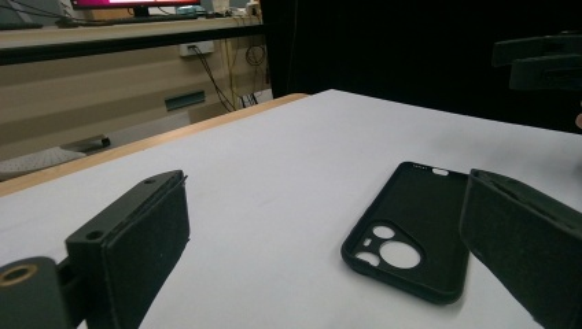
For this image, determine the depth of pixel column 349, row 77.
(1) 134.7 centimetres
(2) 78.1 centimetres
1
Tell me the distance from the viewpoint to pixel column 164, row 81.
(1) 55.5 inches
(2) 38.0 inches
1
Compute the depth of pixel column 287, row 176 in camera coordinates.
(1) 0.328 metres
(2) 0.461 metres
1
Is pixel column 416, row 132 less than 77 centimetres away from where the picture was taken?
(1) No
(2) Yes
2
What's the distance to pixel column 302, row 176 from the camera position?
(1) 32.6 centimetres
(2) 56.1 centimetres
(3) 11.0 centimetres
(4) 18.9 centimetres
1
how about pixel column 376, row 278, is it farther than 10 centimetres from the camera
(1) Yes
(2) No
1
